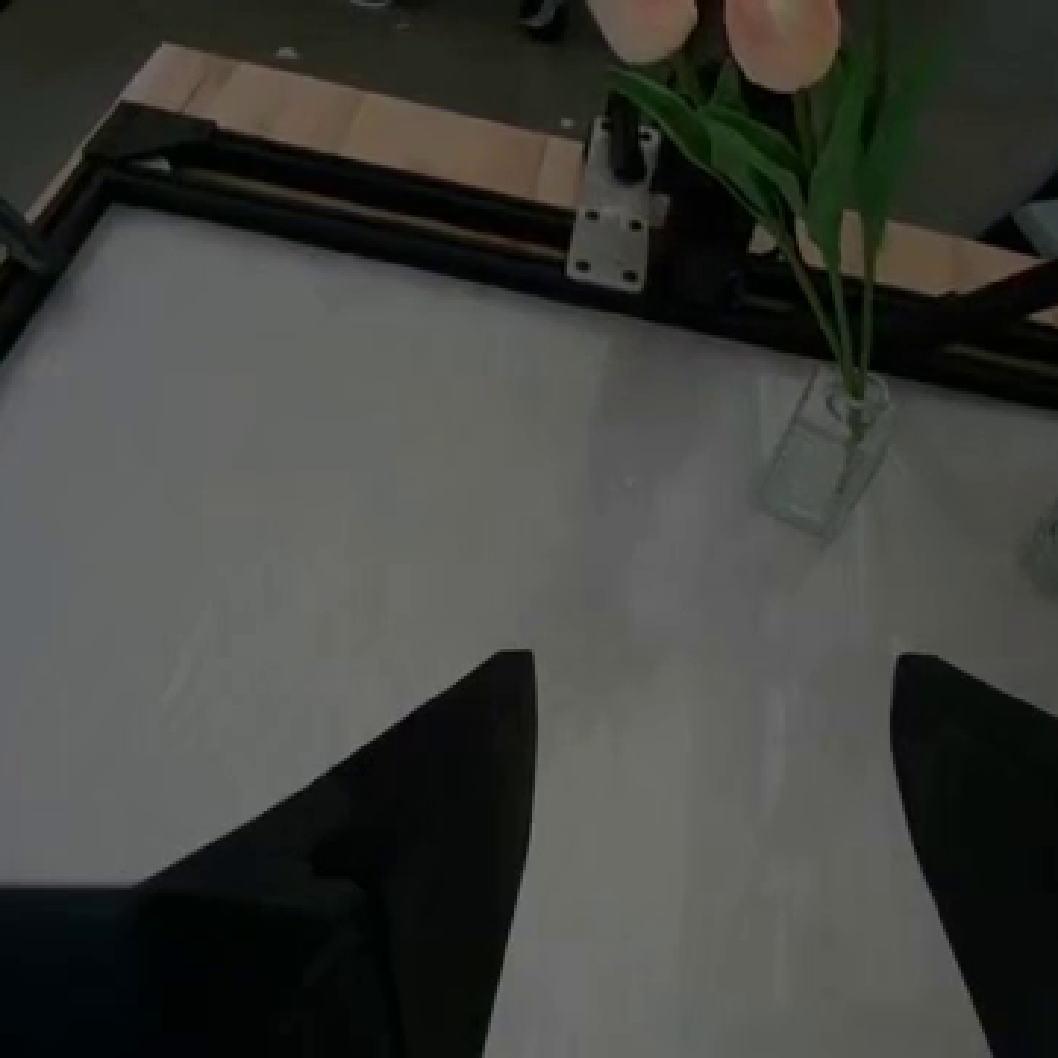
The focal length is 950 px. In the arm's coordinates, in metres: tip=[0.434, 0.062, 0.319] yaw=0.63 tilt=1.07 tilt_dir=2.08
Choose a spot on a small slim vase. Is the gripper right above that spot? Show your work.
Small slim vase: pixel (821, 456)
Spot straight below the gripper: below the image
Gap right in the image: about 0.139 m
Gap up in the image: about 0.308 m
Image right, in the arm's axes = (cos(yaw), sin(yaw)) = (cos(0.63), sin(0.63)) = (0.808, 0.589)
Image up, in the arm's axes = (-sin(yaw), cos(yaw)) = (-0.589, 0.808)
Move = gap right * image right + gap up * image up = 0.139 * (0.808, 0.589) + 0.308 * (-0.589, 0.808) = (-0.069, 0.331) m
Goal = tip + move = (0.434, 0.062) + (-0.069, 0.331) = (0.365, 0.393) m
Distance to move = sqrt((-0.069)^2 + 0.331^2) = 0.338 m
Lined up (within 0.02 m)? 0.338 >= 0.02, so no
